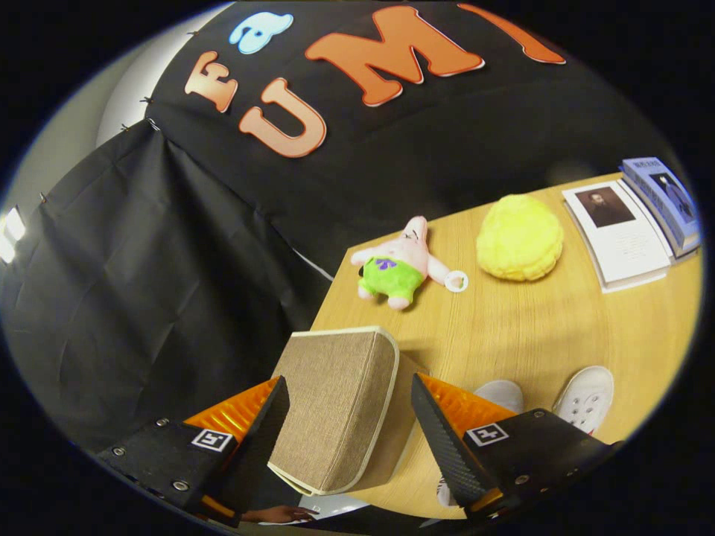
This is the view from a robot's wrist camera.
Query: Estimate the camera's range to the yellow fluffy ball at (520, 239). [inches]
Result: It's about 12.8 in away.
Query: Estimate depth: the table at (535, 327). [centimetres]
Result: Roughly 30.1 cm from the viewpoint.
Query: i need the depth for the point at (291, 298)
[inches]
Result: The depth is 44.2 in.
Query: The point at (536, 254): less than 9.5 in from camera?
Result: No.
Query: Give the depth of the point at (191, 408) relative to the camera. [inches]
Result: The point at (191, 408) sits about 25.4 in away.
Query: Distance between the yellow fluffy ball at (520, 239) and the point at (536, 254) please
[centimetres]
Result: Looks like 3.9 cm.
